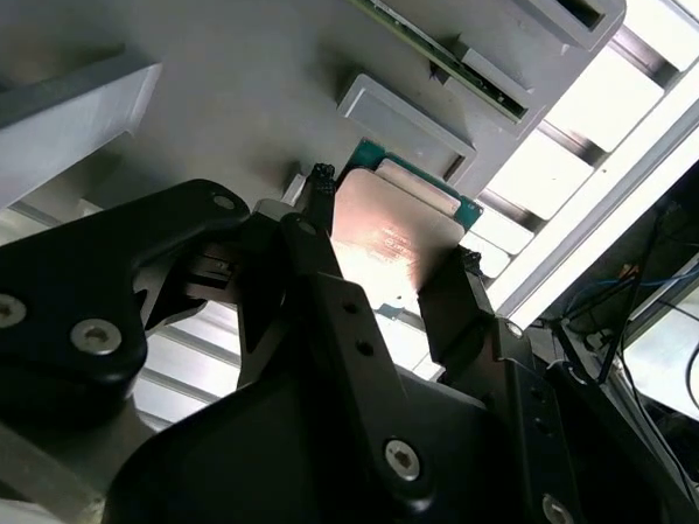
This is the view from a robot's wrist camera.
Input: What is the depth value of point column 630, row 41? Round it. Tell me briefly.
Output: I'd say 18 centimetres.
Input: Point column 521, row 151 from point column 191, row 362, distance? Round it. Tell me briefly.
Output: Close to 22 centimetres.
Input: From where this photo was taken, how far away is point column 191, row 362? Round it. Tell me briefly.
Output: I'd estimate 28 centimetres.
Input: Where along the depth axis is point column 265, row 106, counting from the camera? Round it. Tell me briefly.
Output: 19 centimetres or so.
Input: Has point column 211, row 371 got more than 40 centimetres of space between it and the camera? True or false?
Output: False.
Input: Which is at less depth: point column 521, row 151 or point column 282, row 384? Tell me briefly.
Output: Going with point column 282, row 384.
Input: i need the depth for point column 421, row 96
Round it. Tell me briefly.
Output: 19 centimetres, roughly.
